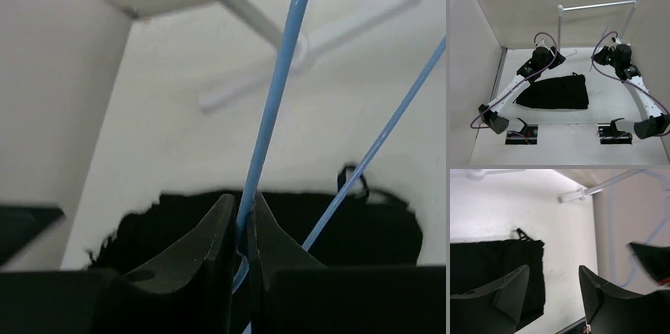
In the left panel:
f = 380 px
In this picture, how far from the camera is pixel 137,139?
About 0.746 metres

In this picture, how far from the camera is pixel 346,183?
About 0.439 metres

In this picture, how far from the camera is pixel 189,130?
About 0.657 metres

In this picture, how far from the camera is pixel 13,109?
About 0.791 metres

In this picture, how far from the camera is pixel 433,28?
About 0.430 metres

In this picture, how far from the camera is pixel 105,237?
About 0.742 metres

